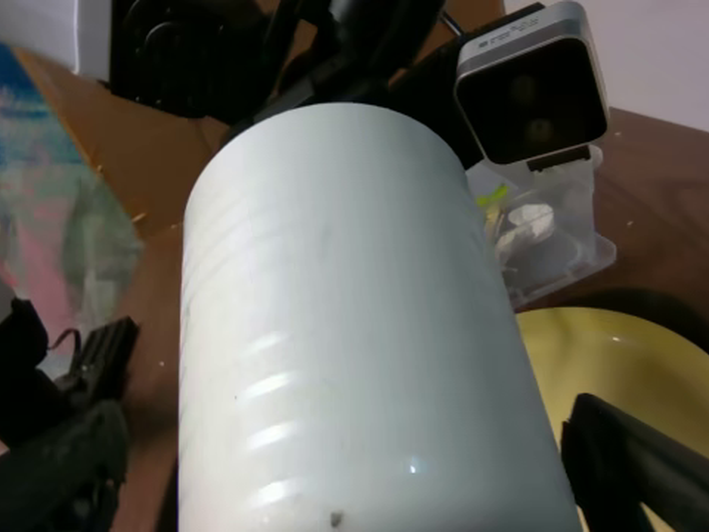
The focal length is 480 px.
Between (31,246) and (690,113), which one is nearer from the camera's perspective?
(690,113)

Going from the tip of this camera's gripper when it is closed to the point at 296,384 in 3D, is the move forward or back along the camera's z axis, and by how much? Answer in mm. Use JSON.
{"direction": "back", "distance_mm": 25}

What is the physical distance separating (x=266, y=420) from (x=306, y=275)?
0.080 ft

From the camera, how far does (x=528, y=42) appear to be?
0.478 feet

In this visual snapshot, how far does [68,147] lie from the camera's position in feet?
3.621

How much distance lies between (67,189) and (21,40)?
3.446ft

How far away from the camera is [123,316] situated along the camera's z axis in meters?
0.697

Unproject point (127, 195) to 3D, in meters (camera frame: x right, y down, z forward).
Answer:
(-0.492, -0.152, 1.018)

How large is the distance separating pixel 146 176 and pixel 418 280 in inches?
41.18

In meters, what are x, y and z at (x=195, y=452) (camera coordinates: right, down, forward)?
(-0.026, 0.030, 0.076)

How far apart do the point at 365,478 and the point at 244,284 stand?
0.039m

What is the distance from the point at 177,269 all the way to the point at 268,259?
79.1 cm

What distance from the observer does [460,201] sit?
0.102 metres

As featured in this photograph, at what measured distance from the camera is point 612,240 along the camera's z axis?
0.467 m

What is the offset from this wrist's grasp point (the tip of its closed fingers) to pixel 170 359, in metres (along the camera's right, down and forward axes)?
(-0.220, 0.080, 0.480)

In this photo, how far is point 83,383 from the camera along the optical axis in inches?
22.20

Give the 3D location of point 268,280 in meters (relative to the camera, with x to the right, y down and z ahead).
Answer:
(-0.015, 0.002, 0.083)

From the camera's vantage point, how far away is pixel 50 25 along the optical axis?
0.712 feet

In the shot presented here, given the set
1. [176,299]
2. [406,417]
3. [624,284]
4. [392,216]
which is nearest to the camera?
[406,417]

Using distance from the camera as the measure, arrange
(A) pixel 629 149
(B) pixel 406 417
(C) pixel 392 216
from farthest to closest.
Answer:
(A) pixel 629 149, (C) pixel 392 216, (B) pixel 406 417

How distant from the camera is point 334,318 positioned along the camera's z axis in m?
0.076

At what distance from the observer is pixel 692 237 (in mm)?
432

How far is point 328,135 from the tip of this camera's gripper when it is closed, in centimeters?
6.2

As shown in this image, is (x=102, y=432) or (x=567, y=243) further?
(x=567, y=243)

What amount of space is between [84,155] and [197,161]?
0.751 feet

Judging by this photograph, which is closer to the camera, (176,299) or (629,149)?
(629,149)

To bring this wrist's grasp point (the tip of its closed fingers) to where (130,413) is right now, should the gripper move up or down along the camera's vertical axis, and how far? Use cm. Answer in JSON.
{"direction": "down", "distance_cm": 12.5}
